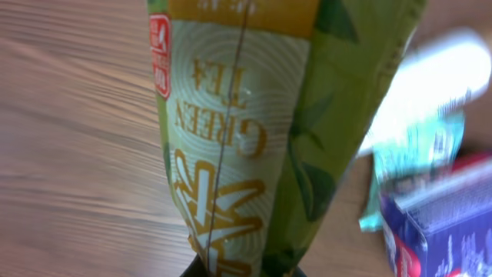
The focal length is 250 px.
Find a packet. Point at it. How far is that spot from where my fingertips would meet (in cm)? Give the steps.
Where the fingertips would meet: at (243, 229), depth ≈ 9.5 cm
Packet: at (410, 156), depth ≈ 24.0 cm
Forward = object depth − fingertip depth = 24.0 − 9.5 = 14.5 cm
Right of the fingertips ≈ 16.3 cm
Down from the fingertips ≈ -1.6 cm
Straight-line distance = √(forward² + right² + down²) = √(14.5² + 16.3² + (-1.6)²) = 21.9 cm
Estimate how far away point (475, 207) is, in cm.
19.8
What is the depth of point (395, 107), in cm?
21.4
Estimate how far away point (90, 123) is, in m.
0.287
